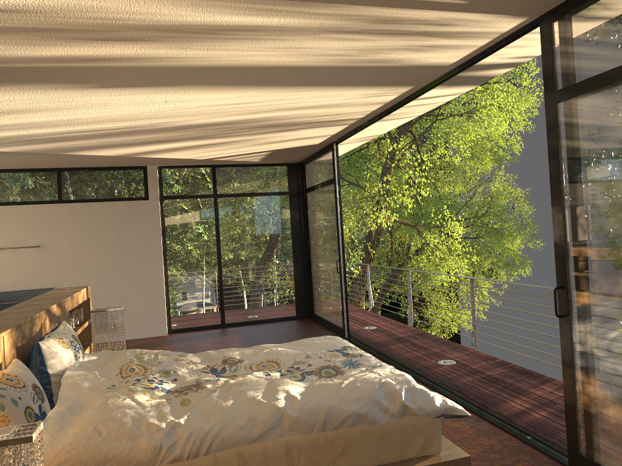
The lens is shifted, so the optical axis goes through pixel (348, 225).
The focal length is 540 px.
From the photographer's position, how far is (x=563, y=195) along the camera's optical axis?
2.86m

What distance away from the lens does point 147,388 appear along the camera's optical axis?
2678 mm

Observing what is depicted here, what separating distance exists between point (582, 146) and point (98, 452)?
2.61 meters

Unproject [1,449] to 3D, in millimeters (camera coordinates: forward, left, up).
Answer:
(1486, 961, -623)

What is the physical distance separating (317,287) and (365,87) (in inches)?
181

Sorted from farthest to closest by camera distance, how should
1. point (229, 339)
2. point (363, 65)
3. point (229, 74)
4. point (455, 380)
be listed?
point (229, 339) > point (455, 380) > point (363, 65) > point (229, 74)

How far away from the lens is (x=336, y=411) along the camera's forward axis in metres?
2.48

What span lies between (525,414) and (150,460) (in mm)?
2588

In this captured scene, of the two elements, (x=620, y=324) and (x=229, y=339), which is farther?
(x=229, y=339)

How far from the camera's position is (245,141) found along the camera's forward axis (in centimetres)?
521

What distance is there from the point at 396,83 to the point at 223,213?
4895 mm

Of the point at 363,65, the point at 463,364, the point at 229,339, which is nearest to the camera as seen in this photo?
the point at 363,65

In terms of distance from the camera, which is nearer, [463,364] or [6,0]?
[6,0]

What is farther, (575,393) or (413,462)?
(575,393)

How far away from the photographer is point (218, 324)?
813cm

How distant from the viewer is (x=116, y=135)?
3.70 m

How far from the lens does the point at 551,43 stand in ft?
9.43

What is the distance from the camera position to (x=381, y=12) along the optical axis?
2335 millimetres

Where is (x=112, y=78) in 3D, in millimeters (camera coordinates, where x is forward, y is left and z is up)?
(2459, 1080, 671)

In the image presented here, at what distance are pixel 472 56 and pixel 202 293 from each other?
5.84 meters

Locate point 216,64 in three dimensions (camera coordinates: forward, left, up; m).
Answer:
(2.57, 0.63, 0.77)

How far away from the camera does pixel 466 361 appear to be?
5.28m

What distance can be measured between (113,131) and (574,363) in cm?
316
